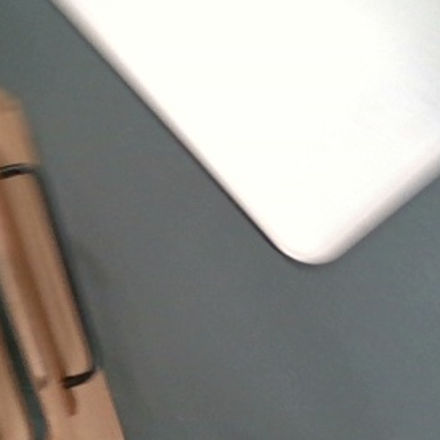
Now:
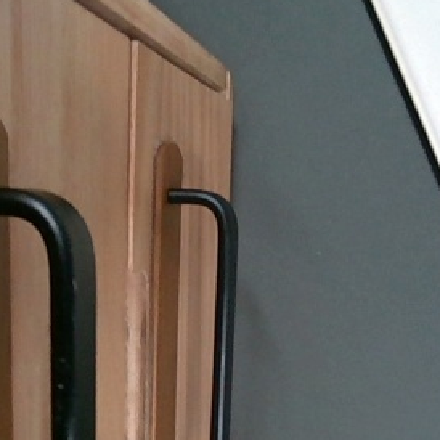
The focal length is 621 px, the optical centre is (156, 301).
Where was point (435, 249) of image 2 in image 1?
[183, 169]
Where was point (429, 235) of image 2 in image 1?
[176, 161]
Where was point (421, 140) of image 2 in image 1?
[150, 104]
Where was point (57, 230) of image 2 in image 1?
out of view
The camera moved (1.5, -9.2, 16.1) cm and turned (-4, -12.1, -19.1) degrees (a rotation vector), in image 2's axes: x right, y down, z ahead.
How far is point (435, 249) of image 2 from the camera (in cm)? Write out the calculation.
Match in image 1: (183, 169)
Lens distortion: small
Without the rotation = (183, 169) rotated by (4, 12.1, 19.1) degrees = (369, 157)
Shift in y = 157 - 249 = -92 px
Pixels from centre = 157 - 301 = -144 px
Depth = (focal length * move down - pixels from centre * move ahead) / shift = (621 * (-9.2) - (-144) * 16.1) / (-92) = (-5713.2 - (-2318.4)) / (-92) = -3394.8 / (-92) = 36.9 cm
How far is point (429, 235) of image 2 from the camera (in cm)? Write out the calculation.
Match in image 1: (176, 161)
Lens distortion: small
Without the rotation = (176, 161) rotated by (4, 12.1, 19.1) degrees = (365, 147)
Shift in y = 147 - 235 = -88 px
Pixels from centre = 147 - 301 = -154 px
Depth = (focal length * move down - pixels from centre * move ahead) / shift = (621 * (-9.2) - (-154) * 16.1) / (-88) = (-5713.2 - (-2479.4)) / (-88) = -3233.8 / (-88) = 36.7 cm
